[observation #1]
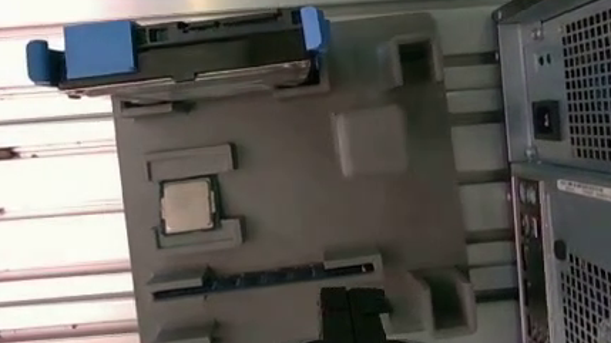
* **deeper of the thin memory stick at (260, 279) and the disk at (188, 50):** thin memory stick
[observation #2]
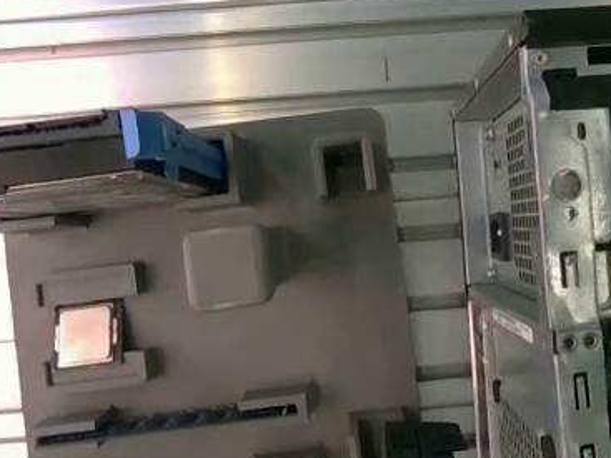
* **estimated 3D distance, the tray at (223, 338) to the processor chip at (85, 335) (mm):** 74
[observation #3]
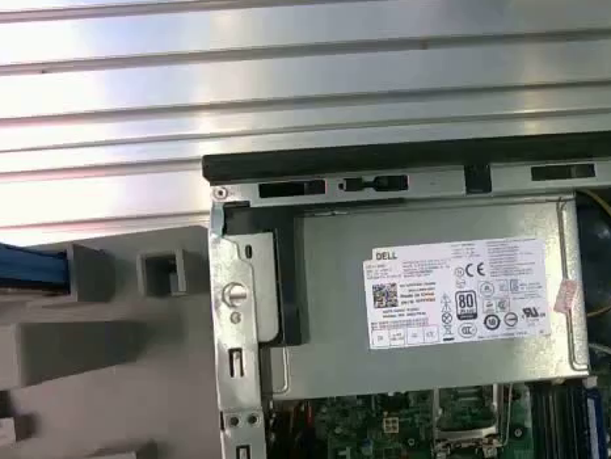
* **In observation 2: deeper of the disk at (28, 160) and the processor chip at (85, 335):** processor chip
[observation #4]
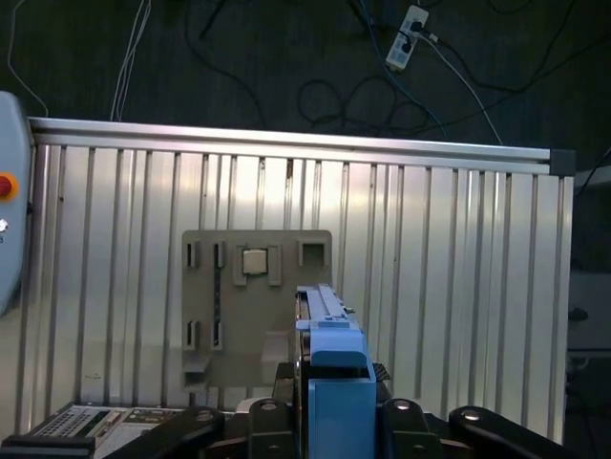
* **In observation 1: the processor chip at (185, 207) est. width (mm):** 33
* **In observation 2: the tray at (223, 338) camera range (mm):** 366
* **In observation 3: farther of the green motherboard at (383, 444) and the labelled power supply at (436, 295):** green motherboard
